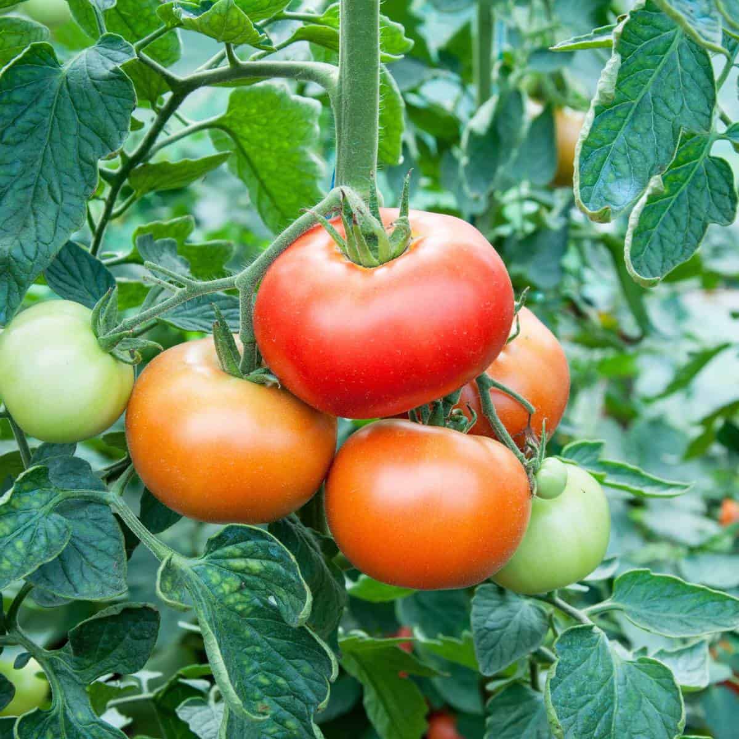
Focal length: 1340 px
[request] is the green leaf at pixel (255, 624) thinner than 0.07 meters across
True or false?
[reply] true
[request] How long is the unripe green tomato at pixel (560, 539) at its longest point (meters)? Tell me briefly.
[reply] 0.047 meters end to end.
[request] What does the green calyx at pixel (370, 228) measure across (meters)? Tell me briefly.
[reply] Approximately 0.030 meters.
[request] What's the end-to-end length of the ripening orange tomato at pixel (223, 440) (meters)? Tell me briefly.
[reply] It comes to about 0.068 meters.
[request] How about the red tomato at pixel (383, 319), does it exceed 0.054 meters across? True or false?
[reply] true
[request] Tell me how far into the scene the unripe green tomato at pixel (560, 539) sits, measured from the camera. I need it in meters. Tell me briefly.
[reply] About 0.474 meters.
